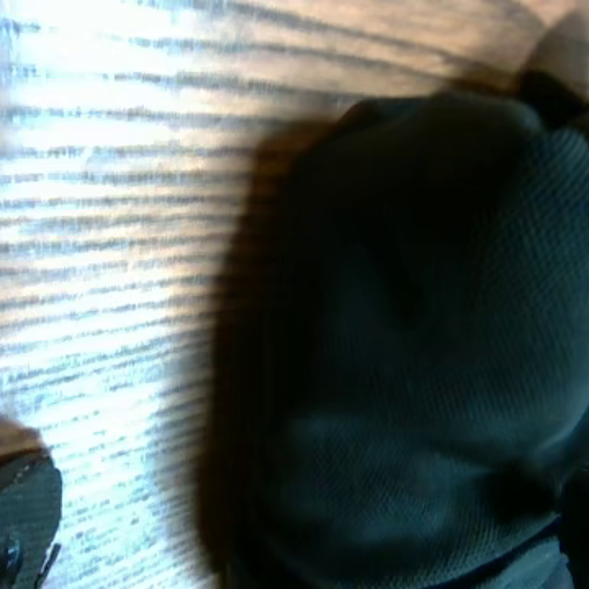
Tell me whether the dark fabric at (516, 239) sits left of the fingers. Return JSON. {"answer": false}
